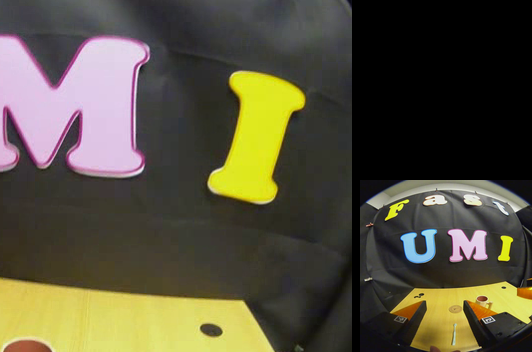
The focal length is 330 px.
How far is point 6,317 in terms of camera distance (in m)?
0.505

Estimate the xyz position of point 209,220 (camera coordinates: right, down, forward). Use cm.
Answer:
(7.4, 10.0, 67.6)

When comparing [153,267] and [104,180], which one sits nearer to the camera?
[104,180]

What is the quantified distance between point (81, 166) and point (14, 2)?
15.43 inches

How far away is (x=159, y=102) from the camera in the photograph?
597 mm

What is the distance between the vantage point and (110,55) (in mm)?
557

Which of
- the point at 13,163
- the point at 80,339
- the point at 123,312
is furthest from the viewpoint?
the point at 123,312

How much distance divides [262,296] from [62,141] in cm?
62.8

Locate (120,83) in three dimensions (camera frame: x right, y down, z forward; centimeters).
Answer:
(-8.7, -19.2, 57.3)

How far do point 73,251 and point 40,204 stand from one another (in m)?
0.138

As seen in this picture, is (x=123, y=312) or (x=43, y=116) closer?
(x=43, y=116)

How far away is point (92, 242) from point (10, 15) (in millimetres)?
548

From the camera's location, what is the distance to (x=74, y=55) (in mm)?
542

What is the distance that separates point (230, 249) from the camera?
0.705 meters

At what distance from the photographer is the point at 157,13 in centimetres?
55.7

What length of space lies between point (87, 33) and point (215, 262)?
1.910 feet

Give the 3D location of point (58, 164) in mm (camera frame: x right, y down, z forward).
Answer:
(-221, -27, 581)

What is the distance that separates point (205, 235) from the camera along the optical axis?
684 millimetres

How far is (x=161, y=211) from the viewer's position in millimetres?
651

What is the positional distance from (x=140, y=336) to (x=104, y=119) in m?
0.462

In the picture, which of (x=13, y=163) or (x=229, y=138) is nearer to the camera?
(x=13, y=163)

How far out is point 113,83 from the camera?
57.1cm

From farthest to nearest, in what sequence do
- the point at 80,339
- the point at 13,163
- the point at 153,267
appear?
the point at 153,267, the point at 13,163, the point at 80,339
